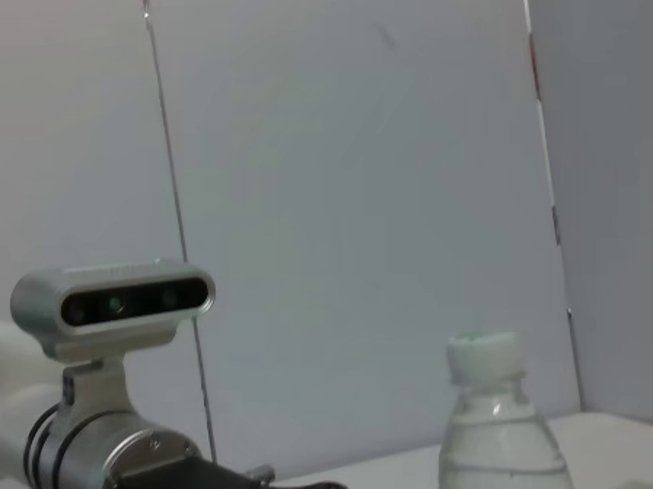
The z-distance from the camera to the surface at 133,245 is 81.3 cm.
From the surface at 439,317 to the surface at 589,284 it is 16.1 cm.
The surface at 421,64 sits 90.2 cm from the camera.
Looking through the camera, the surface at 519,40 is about 93.6 cm away.
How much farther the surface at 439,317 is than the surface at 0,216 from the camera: 13.5 cm.
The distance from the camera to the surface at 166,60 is 81.8 cm.
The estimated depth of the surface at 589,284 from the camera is 92.0 cm.
